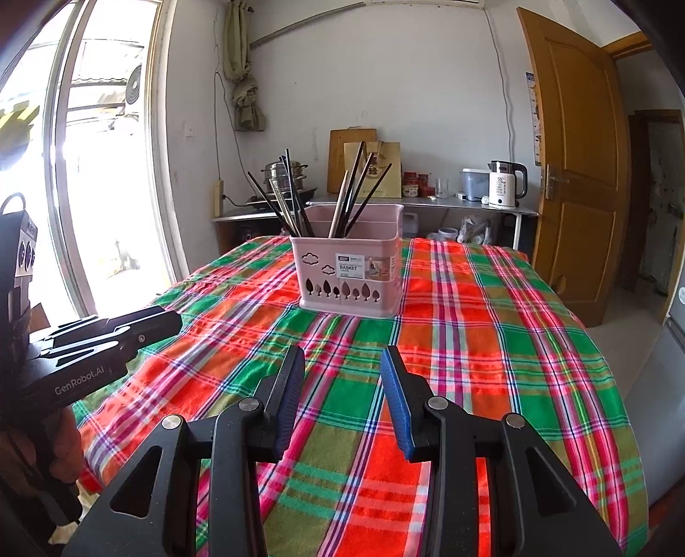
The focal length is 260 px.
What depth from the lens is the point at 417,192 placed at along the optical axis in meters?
1.45

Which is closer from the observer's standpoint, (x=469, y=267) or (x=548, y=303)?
(x=548, y=303)

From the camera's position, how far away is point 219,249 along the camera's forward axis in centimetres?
157.7

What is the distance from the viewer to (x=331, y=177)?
5.308 ft

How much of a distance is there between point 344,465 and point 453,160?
5.574 ft

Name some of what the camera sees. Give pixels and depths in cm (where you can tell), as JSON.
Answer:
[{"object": "kettle", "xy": [507, 184], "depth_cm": 99.9}, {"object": "window", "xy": [98, 172]}, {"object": "wooden door", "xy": [573, 172]}, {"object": "paper bag", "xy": [372, 169]}]

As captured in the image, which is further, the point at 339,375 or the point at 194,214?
the point at 194,214

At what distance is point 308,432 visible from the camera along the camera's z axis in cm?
20.1

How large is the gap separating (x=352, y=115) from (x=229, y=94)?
866 millimetres

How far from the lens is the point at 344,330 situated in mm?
334

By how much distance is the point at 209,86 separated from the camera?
1.14 metres

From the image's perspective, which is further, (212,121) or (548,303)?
(212,121)

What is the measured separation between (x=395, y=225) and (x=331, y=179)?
143.4cm

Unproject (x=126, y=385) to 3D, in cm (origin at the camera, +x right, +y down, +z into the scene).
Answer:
(-26.9, 12.3, 23.1)

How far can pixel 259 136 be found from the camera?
163.7 cm

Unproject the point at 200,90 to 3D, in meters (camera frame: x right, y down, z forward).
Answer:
(-0.850, -1.199, 1.089)

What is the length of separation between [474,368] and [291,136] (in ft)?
6.03

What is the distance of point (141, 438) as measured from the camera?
0.557 ft
